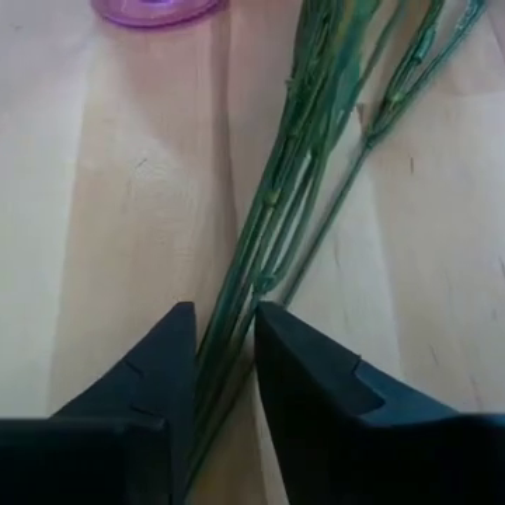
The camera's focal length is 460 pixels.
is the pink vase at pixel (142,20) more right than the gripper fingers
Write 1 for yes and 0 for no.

0

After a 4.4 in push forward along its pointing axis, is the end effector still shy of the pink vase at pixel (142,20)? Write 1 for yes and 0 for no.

0

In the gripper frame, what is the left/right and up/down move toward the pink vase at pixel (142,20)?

left 1.1 in, up 2.9 in

